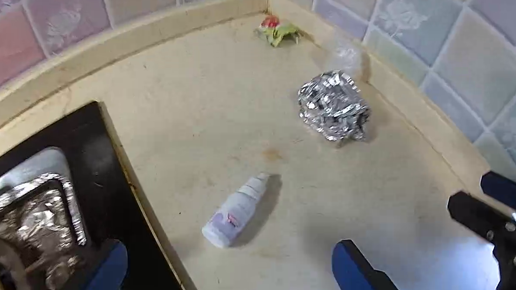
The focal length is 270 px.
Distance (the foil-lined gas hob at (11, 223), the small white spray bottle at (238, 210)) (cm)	21.2
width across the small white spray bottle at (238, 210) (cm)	2.7
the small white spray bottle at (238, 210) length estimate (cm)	7.6
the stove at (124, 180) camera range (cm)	22.7
